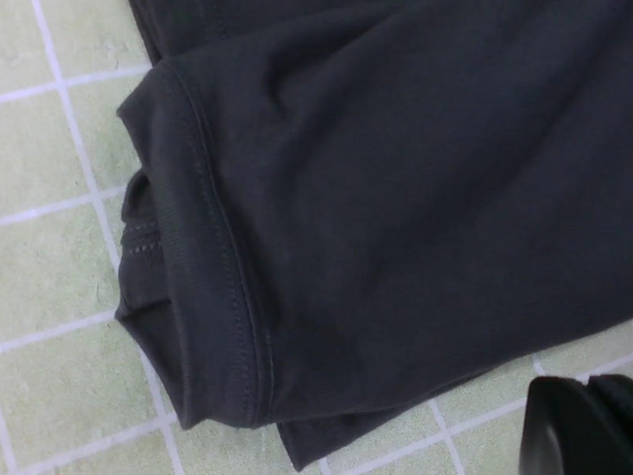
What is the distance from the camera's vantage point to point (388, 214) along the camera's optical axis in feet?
0.827

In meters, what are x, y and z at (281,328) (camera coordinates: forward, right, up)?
(0.231, -0.012, -0.030)

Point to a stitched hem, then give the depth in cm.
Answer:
[222,273], 21.8 cm

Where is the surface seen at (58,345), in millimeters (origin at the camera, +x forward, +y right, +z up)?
(229, -84, -35)

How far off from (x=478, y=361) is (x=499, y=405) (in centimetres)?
2.4

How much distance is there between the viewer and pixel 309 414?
0.767ft

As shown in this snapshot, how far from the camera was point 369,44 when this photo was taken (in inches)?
10.15

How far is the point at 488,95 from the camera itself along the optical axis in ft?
0.876

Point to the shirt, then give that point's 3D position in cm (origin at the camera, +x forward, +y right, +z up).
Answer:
(433, 156), at (26.0, 4.3, 3.0)

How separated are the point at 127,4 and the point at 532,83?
0.151 m

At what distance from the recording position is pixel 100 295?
0.773 feet

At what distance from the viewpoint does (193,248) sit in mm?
216

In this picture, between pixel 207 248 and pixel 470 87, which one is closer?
pixel 207 248

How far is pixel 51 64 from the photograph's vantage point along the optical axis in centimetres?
24.0

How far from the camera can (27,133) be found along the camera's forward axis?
235 millimetres

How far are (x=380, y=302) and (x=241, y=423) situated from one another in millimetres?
68

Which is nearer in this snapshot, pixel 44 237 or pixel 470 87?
pixel 44 237

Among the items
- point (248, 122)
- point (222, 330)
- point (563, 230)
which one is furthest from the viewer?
point (563, 230)

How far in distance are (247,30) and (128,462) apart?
0.154 m
